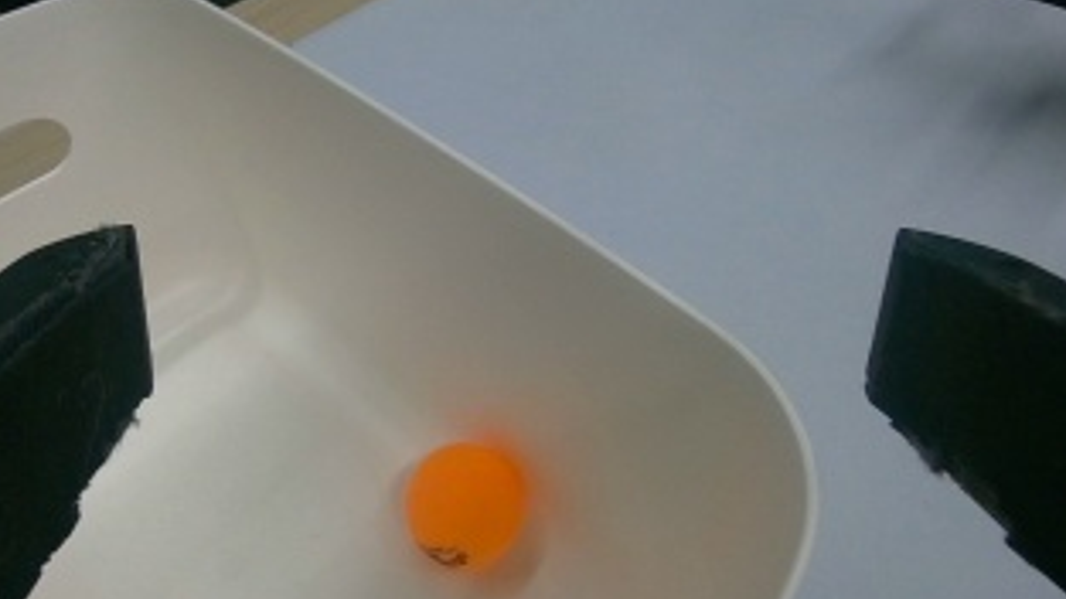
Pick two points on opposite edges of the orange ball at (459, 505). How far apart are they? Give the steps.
True size: about 4.1 cm
Edges: (406, 505), (529, 505)
Size in the image = 529 - 406 = 123 px
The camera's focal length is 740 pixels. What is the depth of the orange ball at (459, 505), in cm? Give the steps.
Depth = focal length * true size / size in the image = 740 * 4.1 / 123 = 24.7 cm
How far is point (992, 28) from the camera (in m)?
0.51
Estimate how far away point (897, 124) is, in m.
0.44
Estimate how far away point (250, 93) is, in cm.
24.8
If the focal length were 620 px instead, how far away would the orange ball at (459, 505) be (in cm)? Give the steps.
Depth = focal length * true size / size in the image = 620 * 4.1 / 123 = 20.7 cm
